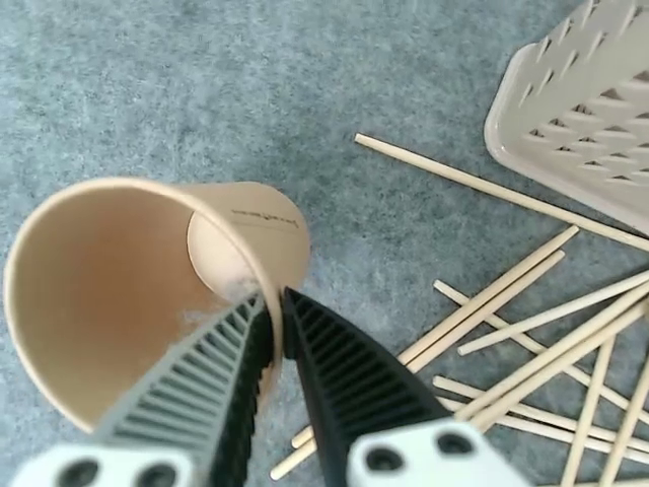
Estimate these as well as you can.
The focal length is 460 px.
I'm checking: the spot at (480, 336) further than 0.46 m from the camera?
no
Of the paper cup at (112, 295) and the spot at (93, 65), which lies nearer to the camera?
That would be the paper cup at (112, 295).
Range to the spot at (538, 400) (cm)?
It's roughly 24.6 cm from the lens.
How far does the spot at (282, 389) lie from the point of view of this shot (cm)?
23.4 cm from the camera.
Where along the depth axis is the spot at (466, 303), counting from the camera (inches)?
Close to 9.4 in.
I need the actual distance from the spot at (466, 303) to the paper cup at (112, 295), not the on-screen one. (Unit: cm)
Somewhere around 16.9 cm.
